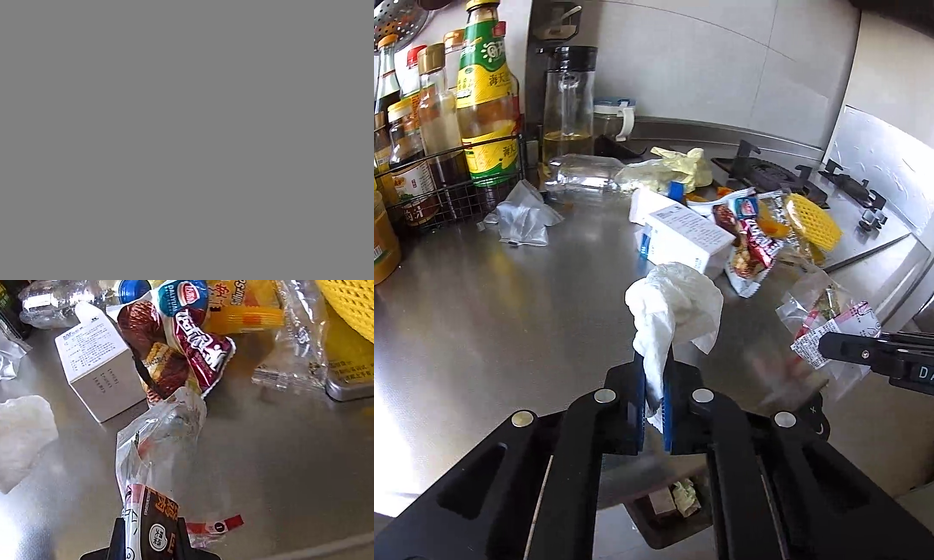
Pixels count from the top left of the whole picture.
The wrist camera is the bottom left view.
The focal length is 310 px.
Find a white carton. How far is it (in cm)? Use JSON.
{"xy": [97, 365], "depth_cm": 18.3}
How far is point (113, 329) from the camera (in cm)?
20.0
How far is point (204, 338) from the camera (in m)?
0.17
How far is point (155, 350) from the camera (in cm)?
18.5
